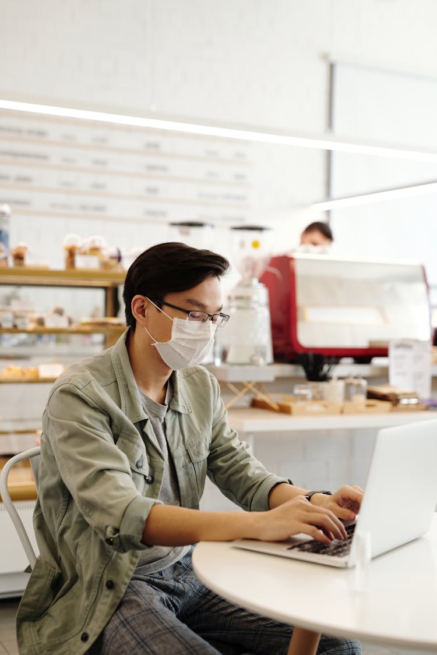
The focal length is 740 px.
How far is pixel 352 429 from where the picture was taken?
3934mm

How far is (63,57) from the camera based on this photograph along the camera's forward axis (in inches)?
207

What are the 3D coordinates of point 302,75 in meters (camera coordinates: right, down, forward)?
(0.70, -2.09, 6.12)

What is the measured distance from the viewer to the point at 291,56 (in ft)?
19.9

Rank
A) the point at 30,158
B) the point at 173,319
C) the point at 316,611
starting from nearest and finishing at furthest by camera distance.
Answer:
the point at 316,611, the point at 173,319, the point at 30,158

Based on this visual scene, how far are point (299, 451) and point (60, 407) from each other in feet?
7.84

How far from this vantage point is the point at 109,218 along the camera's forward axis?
17.7ft

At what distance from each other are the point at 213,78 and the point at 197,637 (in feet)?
16.5

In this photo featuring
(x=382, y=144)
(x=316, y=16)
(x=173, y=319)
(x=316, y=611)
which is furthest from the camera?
(x=316, y=16)

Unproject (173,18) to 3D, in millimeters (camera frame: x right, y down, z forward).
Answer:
(-338, -2339, 5594)

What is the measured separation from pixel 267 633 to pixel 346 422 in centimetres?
183

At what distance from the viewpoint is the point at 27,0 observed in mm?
5137

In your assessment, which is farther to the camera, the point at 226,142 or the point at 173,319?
the point at 226,142

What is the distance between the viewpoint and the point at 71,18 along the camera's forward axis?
17.3 ft

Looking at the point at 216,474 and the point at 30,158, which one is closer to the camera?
the point at 216,474

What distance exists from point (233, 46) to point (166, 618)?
17.0 ft

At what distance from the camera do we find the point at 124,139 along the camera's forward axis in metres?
5.43

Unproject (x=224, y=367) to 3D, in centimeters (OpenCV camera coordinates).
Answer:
(2, 18, 329)

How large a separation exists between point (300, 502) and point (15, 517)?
77 cm

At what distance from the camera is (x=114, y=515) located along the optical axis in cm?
141

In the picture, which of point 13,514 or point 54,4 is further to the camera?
point 54,4

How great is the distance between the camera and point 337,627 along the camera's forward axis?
3.56 feet

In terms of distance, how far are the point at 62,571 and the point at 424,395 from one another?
8.76ft
